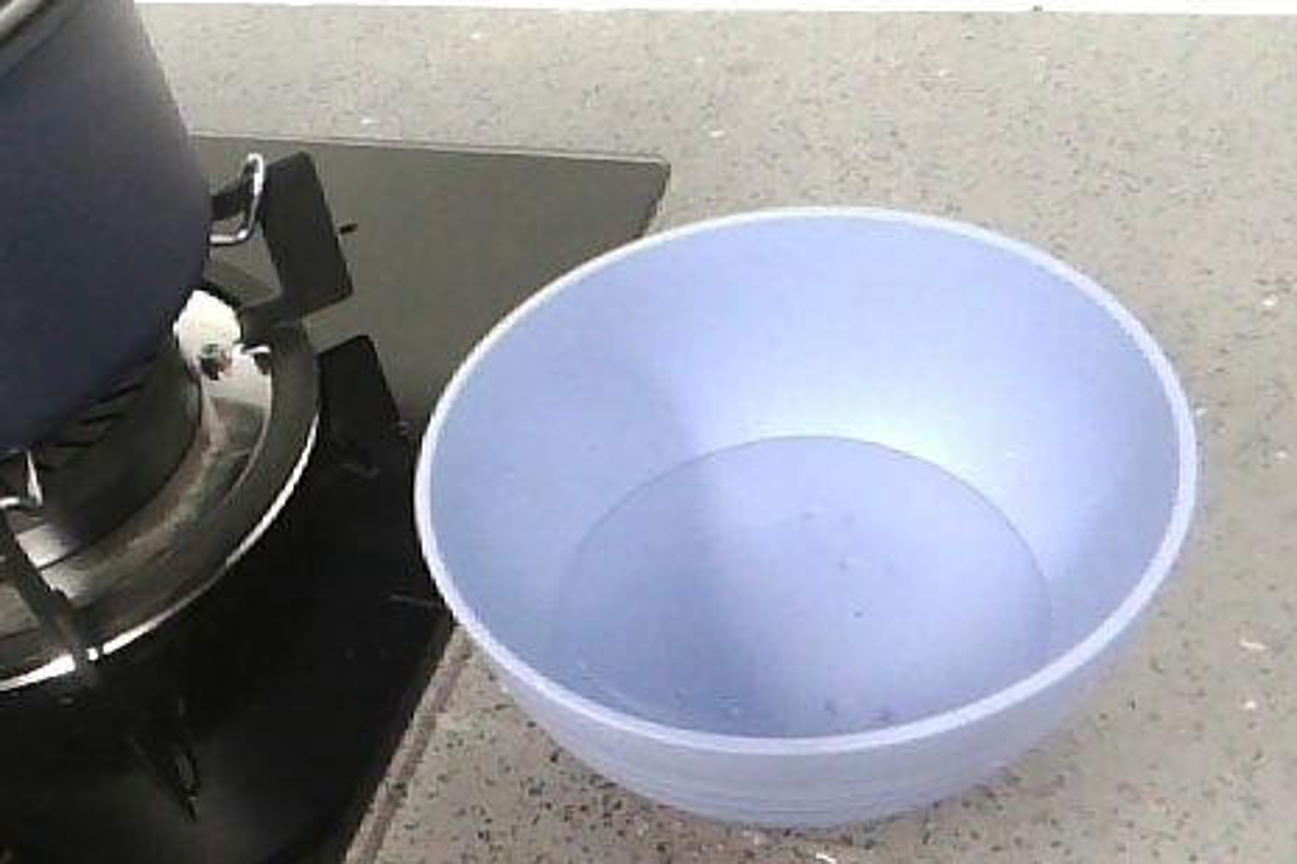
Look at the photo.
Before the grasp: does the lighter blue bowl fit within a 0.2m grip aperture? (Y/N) Y
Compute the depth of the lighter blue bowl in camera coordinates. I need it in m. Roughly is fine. 0.34m
